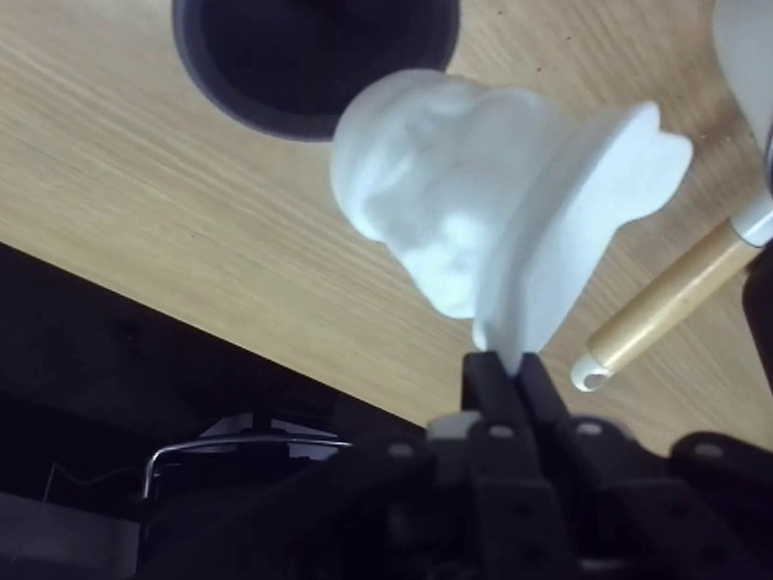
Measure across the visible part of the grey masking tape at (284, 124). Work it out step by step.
Actual size ≈ 8.8 cm
Edge pixels: (178, 50), (454, 50)
Size in the image = 454 - 178 = 276 px
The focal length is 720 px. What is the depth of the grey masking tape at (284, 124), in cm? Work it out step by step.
Depth = focal length · actual size / size in the image = 720 · 8.8 / 276 = 23.0 cm
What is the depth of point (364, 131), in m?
0.193
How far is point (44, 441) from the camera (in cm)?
251.8
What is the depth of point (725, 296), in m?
0.524
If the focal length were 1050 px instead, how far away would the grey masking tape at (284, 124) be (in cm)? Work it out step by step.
Depth = focal length · actual size / size in the image = 1050 · 8.8 / 276 = 33.5 cm
